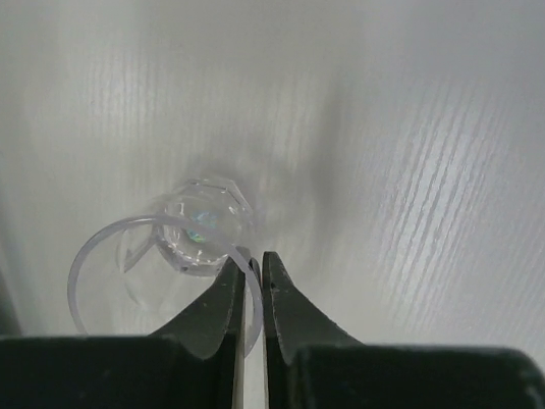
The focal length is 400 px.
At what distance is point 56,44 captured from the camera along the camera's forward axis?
0.603 feet

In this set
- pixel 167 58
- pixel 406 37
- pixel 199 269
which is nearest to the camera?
pixel 406 37

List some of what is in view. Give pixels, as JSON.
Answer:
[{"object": "clear glass", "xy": [200, 234]}]

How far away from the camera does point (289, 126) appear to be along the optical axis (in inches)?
6.90

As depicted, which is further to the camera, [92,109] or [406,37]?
[92,109]

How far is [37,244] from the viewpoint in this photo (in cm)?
22.4

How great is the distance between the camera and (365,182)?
0.177m

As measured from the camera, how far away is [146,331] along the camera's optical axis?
228 millimetres

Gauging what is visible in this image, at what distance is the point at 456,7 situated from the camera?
14.9 cm

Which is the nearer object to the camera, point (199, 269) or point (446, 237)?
point (446, 237)

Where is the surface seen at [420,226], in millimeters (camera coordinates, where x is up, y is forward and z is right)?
(-10, 178, 66)

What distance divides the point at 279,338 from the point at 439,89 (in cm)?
12.8

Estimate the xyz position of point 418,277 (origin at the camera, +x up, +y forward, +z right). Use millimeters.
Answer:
(-34, 186, 68)

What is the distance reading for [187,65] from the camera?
17.5 centimetres

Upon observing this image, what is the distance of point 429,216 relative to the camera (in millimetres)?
176

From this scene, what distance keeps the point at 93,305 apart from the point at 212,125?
130mm

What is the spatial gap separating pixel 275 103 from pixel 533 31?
0.330 feet

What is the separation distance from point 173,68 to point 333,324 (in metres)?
0.139
